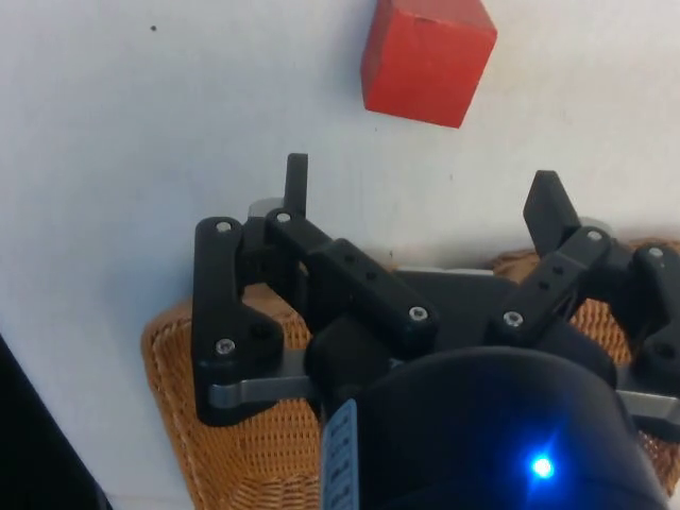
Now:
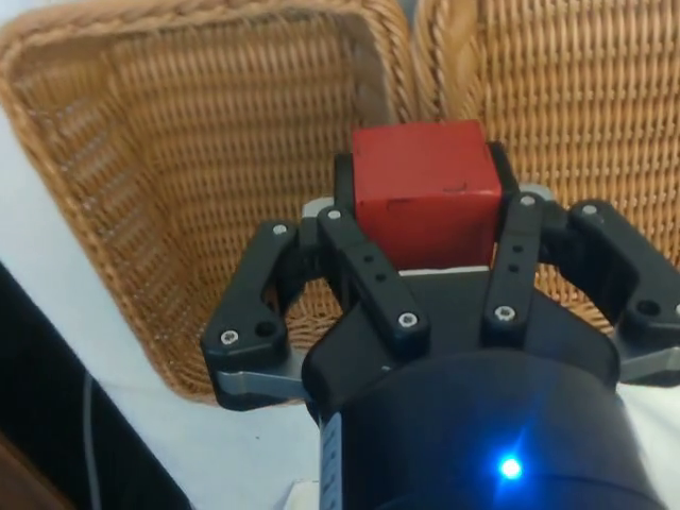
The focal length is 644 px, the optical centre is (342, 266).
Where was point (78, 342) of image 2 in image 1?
[109, 486]
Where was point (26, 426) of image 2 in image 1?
out of view
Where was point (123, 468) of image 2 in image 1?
out of view
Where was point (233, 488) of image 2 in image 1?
out of view
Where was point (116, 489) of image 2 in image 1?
out of view
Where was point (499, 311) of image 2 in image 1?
moved
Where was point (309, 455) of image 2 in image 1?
out of view
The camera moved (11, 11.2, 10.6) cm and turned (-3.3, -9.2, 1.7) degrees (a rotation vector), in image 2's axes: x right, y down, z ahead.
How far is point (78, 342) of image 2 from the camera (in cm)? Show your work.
Same point in image 1: (109, 486)
Lens distortion: small
With the camera's turn undone = (109, 486) rotated by (3.3, 9.2, -1.7) degrees = (229, 442)
Disparity in x = 229 - 78 = 151 px
Pixels from centre = 229 - 342 = -113 px
Depth = (focal length * move right - pixels from centre * move ahead) / disparity = (644 * 11 - (-113) * 10.6) / 151 = (7084 - (-1197.8)) / 151 = 8281.8 / 151 = 54.8 cm
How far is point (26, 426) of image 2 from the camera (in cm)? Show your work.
Same point in image 1: out of view, so can't triangulate
Depth by eye ~ 82.1 cm
